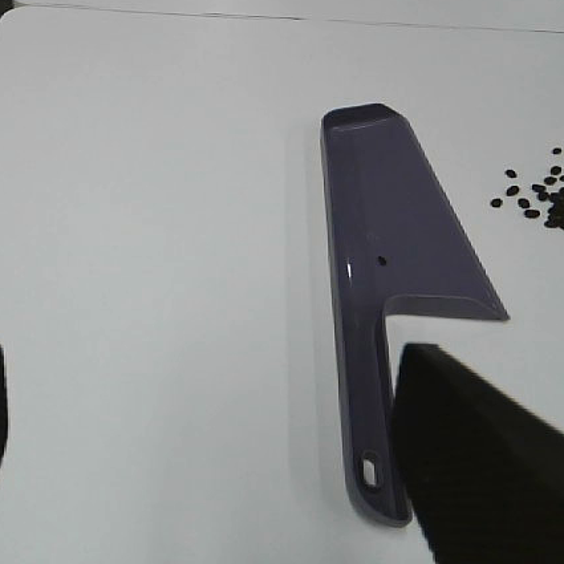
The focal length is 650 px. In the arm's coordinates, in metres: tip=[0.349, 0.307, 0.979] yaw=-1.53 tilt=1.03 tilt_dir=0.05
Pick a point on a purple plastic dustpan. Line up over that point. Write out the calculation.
Purple plastic dustpan: pixel (392, 232)
Spot straight below the gripper: below the image
Gap right in the image ≈ 0.143 m
Gap up in the image ≈ 0.239 m
Image right, in the arm's axes = (cos(yaw), sin(yaw)) = (cos(-1.53), sin(-1.53)) = (0.041, -0.999)
Image up, in the arm's axes = (-sin(yaw), cos(yaw)) = (0.999, 0.041)
Move = gap right × image right + gap up × image up = 0.143 × (0.041, -0.999) + 0.239 × (0.999, 0.041) = (0.245, -0.133) m
Target = tip + move = (0.349, 0.307) + (0.245, -0.133) = (0.594, 0.174) m
Distance to move = √(0.245² + (-0.133)²) = 0.279 m
Lined up to begin with (within 0.02 m)? 0.279 ≥ 0.02, so no
